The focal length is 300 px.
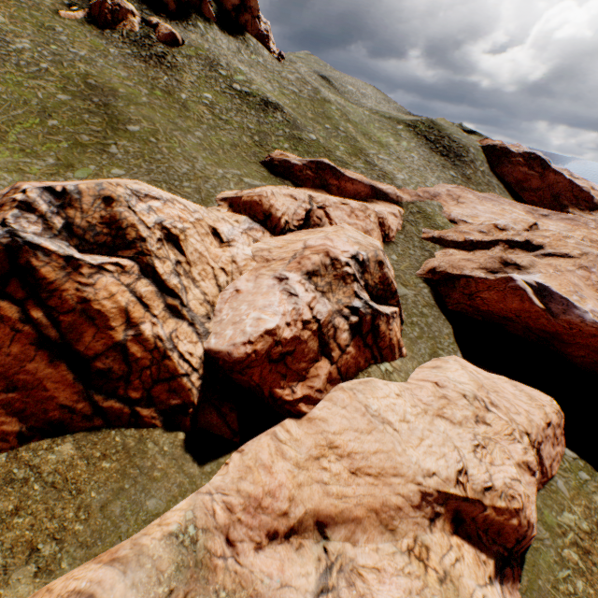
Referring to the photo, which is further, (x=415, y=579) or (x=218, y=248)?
(x=218, y=248)

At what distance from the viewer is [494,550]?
14266mm

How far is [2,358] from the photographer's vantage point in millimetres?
12188

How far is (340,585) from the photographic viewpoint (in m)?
11.8

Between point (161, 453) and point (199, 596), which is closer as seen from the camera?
point (199, 596)

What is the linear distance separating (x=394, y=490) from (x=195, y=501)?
9.28 metres

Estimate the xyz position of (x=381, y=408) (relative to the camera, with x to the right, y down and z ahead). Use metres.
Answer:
(4.65, 6.17, 16.80)

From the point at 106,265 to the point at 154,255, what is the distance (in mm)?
2262

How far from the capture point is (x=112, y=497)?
12.4 metres

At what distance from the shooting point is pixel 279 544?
41.8 ft

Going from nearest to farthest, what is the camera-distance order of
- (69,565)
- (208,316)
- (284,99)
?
(69,565) < (208,316) < (284,99)

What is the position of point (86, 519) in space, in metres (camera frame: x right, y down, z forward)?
(-8.38, 8.71, 11.78)

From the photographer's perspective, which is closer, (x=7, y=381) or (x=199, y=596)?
(x=199, y=596)

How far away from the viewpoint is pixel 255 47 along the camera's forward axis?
5253 cm

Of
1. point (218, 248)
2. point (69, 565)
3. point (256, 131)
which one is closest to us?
point (69, 565)

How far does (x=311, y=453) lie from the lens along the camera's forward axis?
1466cm

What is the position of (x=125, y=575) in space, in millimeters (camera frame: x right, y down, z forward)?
(-5915, 9422, 10203)

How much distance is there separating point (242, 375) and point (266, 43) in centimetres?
6615

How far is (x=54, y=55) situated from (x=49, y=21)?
28.1ft

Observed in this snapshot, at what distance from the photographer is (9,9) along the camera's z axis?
33688mm

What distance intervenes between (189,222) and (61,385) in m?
10.6

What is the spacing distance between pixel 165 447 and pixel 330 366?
9.27 metres

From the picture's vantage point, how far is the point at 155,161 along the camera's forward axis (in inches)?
1070
